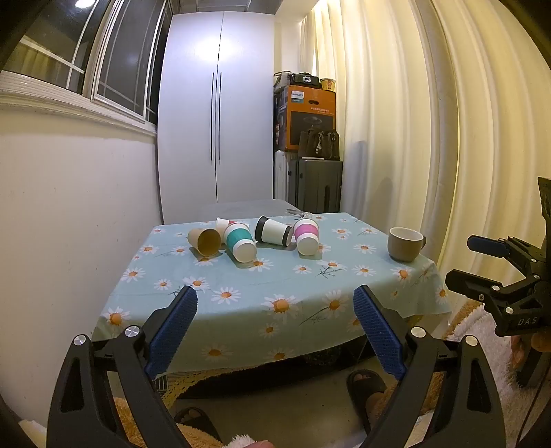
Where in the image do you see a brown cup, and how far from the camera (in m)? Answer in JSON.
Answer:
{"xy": [204, 241], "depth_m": 0.508}

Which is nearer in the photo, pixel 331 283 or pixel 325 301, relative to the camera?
pixel 325 301

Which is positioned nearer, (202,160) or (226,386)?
(226,386)

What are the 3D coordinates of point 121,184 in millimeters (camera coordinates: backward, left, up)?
(-920, 851, 253)

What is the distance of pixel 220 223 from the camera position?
1.814 feet

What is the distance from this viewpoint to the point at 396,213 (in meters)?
1.101

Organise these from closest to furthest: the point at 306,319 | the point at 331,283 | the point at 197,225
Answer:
the point at 306,319, the point at 331,283, the point at 197,225

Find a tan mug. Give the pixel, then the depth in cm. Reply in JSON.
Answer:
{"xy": [405, 244], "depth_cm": 45.6}

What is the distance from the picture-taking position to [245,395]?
0.504 m

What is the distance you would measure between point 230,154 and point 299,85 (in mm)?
806

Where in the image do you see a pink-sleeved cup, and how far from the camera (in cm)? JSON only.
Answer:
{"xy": [305, 236], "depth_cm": 51.4}

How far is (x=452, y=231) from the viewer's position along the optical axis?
0.737m

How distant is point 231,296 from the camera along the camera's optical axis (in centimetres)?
36.7

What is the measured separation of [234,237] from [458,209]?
0.950m

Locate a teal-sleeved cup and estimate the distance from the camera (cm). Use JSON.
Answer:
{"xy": [240, 241], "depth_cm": 47.6}

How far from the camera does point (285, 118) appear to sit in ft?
4.882

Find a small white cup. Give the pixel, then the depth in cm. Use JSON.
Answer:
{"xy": [222, 224], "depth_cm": 55.0}

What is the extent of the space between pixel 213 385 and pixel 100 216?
2.651 ft

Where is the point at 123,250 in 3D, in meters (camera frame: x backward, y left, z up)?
(-0.927, 0.821, -0.106)

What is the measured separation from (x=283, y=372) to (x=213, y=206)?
0.889m

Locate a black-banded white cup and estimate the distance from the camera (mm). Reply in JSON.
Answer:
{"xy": [273, 231], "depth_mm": 553}

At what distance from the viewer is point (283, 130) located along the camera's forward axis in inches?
61.07

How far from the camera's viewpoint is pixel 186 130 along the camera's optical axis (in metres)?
1.510
